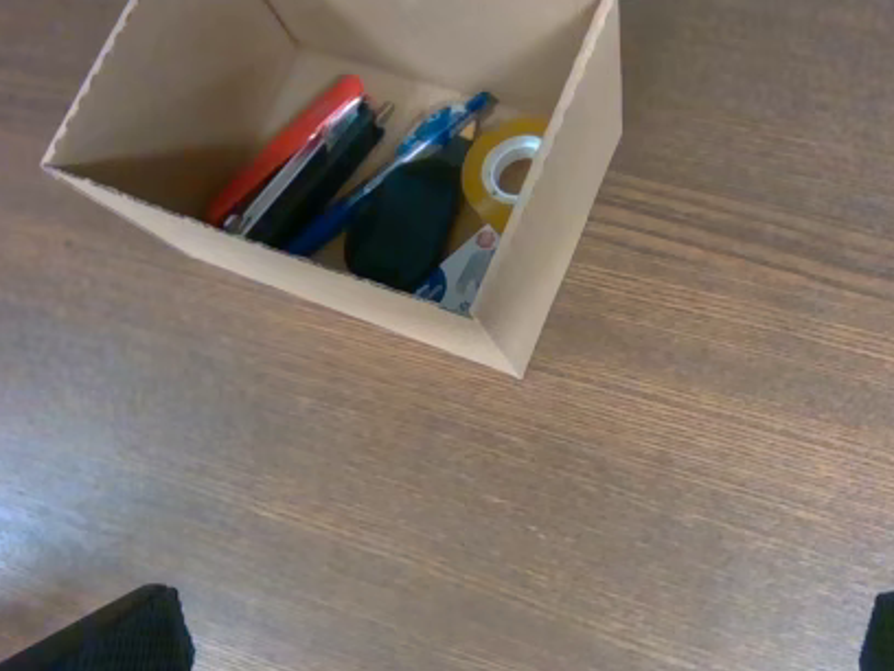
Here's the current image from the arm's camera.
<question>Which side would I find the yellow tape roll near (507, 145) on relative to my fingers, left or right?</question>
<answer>left</answer>
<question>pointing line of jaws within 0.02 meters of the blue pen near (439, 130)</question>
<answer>nope</answer>
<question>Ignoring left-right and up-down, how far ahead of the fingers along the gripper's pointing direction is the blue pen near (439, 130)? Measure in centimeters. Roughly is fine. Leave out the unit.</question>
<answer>30</answer>
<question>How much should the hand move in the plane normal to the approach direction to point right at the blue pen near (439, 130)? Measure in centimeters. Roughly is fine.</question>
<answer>5 to the left, then 3 up</answer>
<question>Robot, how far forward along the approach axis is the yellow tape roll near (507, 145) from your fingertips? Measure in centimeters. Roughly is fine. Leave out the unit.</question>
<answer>28</answer>
